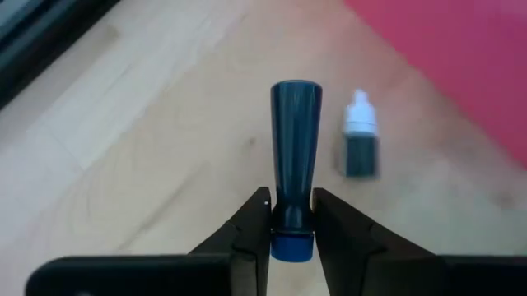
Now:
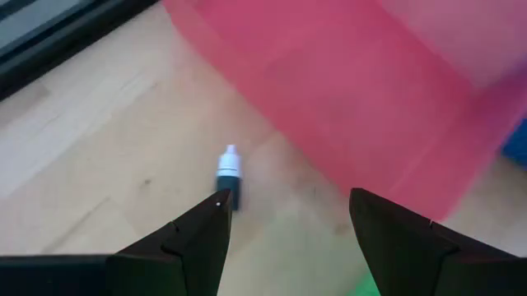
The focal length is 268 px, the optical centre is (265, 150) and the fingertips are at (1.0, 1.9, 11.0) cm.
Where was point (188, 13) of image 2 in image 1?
out of view
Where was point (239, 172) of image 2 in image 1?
[374, 129]
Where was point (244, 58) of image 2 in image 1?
out of view
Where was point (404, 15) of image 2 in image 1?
out of view
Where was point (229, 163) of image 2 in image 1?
[361, 118]
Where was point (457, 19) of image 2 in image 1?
out of view
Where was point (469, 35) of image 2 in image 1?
out of view
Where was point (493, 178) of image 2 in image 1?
out of view
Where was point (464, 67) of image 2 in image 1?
out of view
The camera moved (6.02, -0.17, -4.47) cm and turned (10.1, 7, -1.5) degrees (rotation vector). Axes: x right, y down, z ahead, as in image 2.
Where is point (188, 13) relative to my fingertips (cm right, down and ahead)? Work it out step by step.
Same point in image 1: out of view, so can't triangulate
Depth ≈ 23.7 cm
Right of the camera ≈ -6.9 cm
Down from the camera ≈ -12.3 cm
Offset = (right, down, depth) - fingertips = (-6.9, -12.3, 23.7) - (1.0, 1.9, 11.0) = (-7.9, -14.2, 12.7) cm
Would the fingertips close on that exact spot? no
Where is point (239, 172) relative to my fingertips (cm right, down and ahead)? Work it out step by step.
Same point in image 1: (374, 129)
Lens distortion: small
Corrected for the turn = (374, 129) rotated by (-10.1, -7, 1.5) degrees = (338, 179)
Disparity in x = 338 - 239 = 99 px
Pixels from centre = 338 - 265 = 73 px
Depth = (focal length * move right - pixels from centre * move ahead) / disparity = (268 * 6.02 - 73 * (-4.47)) / 99 = (1613.36 - (-326.31)) / 99 = 1939.67 / 99 = 19.6 cm
Right of the camera = (x - centre x) * depth / focal length = (239 - 265) * 19.6 / 268 = -1.9 cm
Down from the camera = (y - centre y) * depth / focal length = (172 - 150) * 19.6 / 268 = 1.6 cm
Offset = (right, down, depth) - fingertips = (-1.9, 1.6, 19.6) - (1.0, 1.9, 11.0) = (-2.9, -0.3, 8.6) cm
Would the fingertips close on that exact spot? no
